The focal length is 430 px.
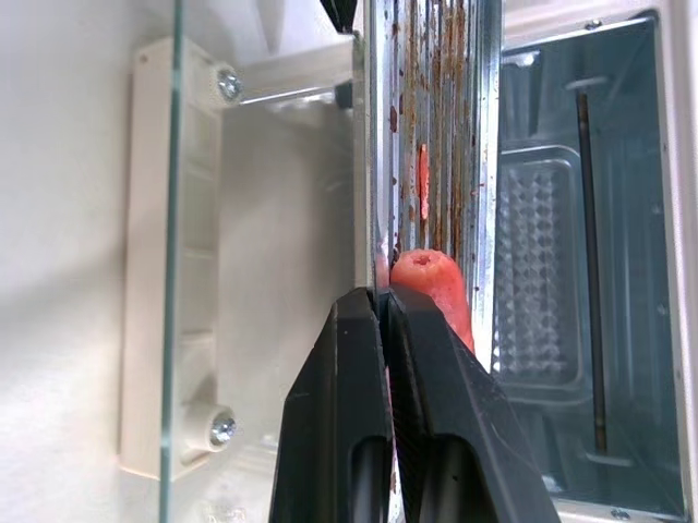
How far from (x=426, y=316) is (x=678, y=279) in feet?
0.68

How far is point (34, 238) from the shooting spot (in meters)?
0.12

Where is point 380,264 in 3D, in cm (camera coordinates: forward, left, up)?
(10.0, -0.9, -0.1)

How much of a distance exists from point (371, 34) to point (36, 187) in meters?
0.11

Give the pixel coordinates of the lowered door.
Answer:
(176, 271)

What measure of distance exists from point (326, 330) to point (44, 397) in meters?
0.10

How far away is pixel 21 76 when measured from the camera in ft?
0.41

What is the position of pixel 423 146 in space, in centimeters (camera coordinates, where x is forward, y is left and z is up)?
(13.2, -2.5, 3.5)

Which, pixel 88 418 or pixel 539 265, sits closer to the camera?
pixel 88 418

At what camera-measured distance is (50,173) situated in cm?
13.0

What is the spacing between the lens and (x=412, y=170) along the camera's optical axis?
124mm

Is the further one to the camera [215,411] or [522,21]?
[522,21]

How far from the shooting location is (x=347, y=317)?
0.256 feet

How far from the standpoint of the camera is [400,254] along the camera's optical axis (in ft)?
0.36

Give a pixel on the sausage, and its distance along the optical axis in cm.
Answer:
(434, 286), 10.0 cm

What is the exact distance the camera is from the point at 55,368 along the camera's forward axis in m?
0.13

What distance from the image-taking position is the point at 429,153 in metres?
0.14

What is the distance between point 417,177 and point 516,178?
309 millimetres
